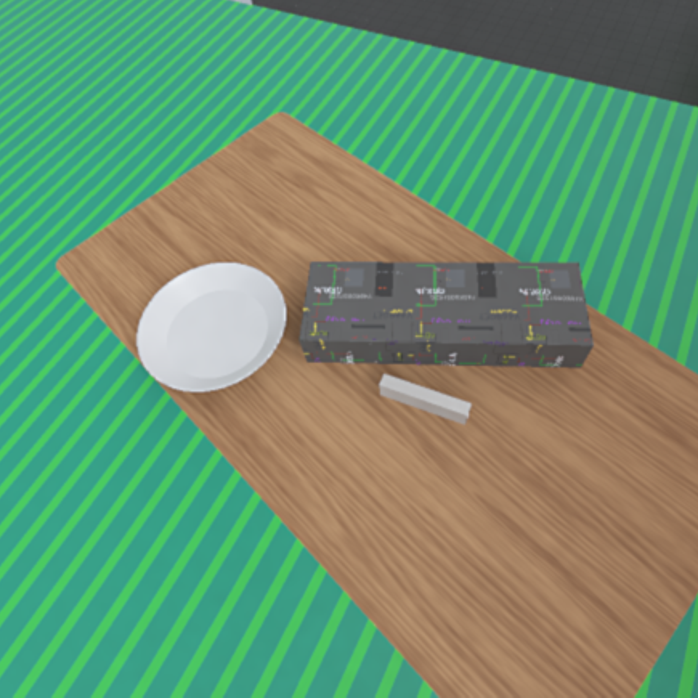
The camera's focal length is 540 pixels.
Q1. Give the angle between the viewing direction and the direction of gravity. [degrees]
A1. 29

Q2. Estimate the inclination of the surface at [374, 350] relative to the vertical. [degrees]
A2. 0

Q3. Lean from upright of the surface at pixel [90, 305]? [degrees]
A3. 89

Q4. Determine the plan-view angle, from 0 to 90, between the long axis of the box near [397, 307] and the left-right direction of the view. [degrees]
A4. 4

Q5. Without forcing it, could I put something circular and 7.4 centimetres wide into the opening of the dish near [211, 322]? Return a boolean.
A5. True

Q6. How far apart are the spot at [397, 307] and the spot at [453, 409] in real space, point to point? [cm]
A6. 8.4

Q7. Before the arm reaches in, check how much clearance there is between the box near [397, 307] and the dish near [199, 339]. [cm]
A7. 1.7

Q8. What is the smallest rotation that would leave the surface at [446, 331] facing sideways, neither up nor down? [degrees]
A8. 90

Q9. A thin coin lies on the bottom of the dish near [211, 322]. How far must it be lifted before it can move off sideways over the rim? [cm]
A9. 1.5

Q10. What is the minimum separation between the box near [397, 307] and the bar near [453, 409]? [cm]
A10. 1.7

